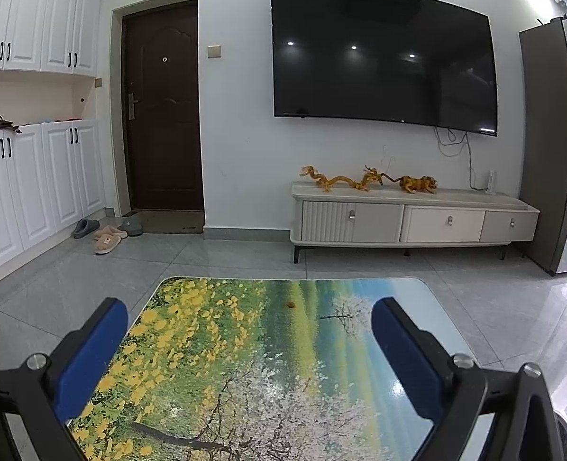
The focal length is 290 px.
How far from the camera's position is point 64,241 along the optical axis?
6.000 feet

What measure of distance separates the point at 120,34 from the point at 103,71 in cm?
44.1

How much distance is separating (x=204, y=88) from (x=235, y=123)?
31.6cm

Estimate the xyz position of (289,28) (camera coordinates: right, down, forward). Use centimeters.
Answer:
(6.9, -118.7, 142.4)

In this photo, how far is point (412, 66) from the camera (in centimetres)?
147.1

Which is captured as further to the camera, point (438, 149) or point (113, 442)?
point (438, 149)

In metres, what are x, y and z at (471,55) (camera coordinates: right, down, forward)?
(1.319, -1.128, 1.389)

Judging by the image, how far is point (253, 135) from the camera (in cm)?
174.2

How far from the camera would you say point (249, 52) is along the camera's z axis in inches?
61.48

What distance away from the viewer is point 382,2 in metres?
1.326

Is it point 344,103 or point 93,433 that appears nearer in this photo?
point 93,433

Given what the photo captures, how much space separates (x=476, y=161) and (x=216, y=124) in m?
1.830

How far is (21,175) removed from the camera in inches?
51.45

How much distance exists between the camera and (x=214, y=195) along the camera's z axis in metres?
1.909

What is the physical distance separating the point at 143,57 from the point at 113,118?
2.129ft

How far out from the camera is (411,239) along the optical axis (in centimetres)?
163.8

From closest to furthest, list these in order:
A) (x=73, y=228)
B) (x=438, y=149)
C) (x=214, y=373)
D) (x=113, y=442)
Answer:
(x=113, y=442), (x=214, y=373), (x=438, y=149), (x=73, y=228)

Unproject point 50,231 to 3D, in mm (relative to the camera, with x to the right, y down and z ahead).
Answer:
(-1717, 32, 1657)

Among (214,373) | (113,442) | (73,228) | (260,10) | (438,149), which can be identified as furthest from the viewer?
(73,228)

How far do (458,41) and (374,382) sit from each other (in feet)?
6.720

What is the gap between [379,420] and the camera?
0.973 ft

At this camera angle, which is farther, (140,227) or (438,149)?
(140,227)

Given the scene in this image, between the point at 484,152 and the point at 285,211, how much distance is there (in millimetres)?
1533
